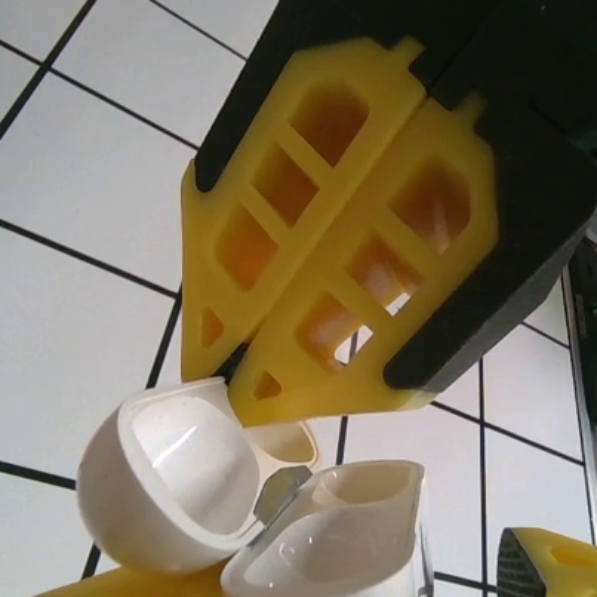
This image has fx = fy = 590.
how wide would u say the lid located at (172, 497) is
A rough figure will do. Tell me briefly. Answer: Just about 23 millimeters.
